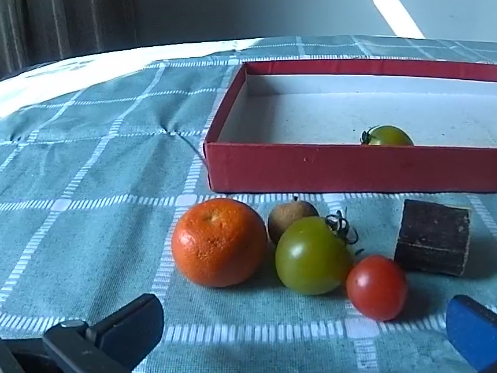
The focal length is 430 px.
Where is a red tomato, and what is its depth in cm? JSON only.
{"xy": [377, 285], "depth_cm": 16.8}
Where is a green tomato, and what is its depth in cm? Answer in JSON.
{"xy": [312, 259], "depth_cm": 17.5}
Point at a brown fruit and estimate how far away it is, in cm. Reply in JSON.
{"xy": [287, 209], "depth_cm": 21.4}
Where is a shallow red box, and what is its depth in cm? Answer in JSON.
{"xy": [287, 125], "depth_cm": 34.7}
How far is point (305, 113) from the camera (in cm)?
36.9
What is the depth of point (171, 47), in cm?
62.7
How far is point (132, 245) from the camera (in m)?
0.218
